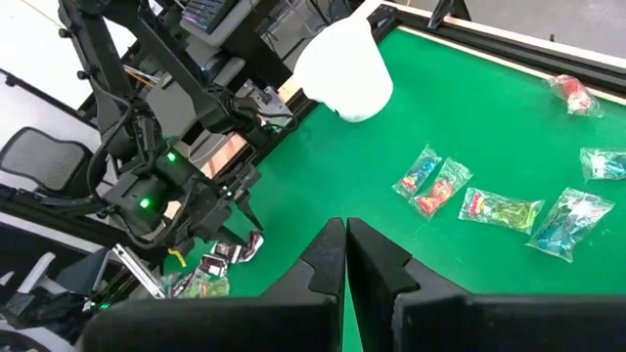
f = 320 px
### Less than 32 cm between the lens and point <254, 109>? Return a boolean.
false

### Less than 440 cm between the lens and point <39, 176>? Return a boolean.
true

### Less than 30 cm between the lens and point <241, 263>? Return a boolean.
false

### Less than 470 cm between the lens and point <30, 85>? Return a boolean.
true

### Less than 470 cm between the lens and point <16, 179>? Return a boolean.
true

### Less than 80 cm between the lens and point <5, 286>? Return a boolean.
false

